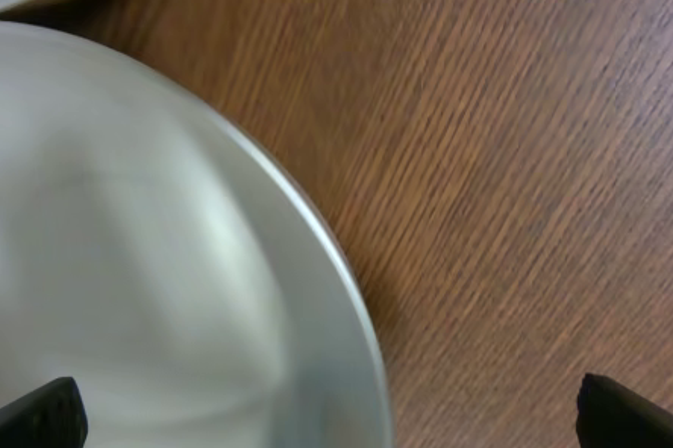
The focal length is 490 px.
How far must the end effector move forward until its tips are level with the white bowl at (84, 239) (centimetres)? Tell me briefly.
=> Estimated 9.0 cm.
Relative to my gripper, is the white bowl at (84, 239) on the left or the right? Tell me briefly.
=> Left for the white bowl at (84, 239).
